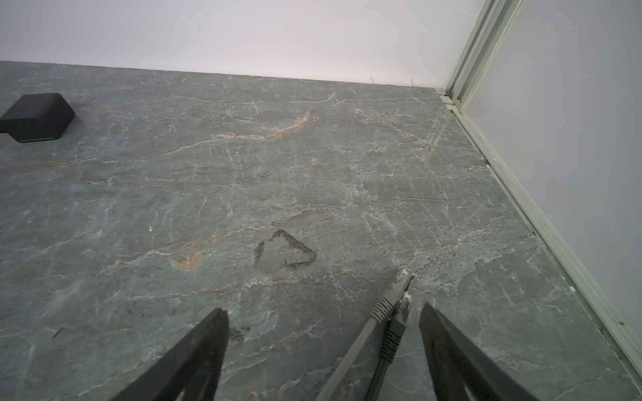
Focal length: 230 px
Say how far the tool tip is from the grey plug at (400, 282). (in cm)

9.0 cm.

Say how far the tool tip is from the black-booted plug at (395, 326). (in cm)

7.6 cm.

